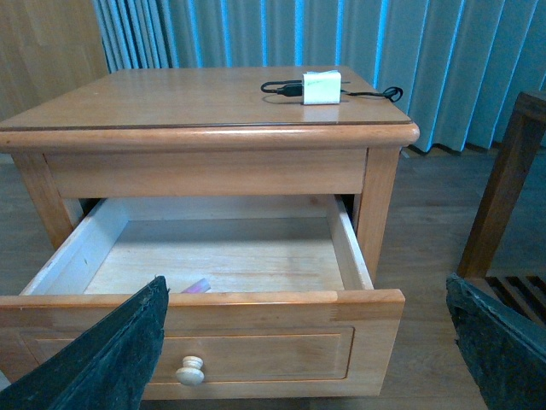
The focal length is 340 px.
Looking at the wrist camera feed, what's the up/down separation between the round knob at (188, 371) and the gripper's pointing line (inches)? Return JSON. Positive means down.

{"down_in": 7.9}

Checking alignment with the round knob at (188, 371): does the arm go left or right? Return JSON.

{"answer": "left"}

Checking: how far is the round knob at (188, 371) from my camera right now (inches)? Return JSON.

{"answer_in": 11.6}

